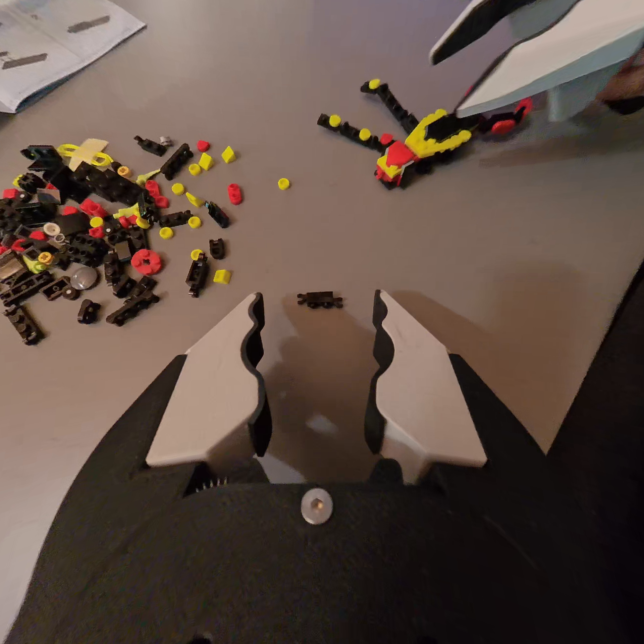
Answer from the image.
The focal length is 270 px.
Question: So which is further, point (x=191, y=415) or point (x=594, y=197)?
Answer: point (x=594, y=197)

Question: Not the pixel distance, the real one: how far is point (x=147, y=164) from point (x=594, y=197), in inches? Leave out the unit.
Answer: 12.8

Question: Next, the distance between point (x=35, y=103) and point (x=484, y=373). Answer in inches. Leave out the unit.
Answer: 15.1

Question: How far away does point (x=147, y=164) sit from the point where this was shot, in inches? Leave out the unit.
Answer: 7.8

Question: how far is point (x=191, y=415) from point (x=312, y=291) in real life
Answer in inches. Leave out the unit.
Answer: 4.5

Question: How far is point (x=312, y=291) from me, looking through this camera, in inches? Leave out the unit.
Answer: 6.8

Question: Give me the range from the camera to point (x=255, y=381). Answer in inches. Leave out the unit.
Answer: 3.2

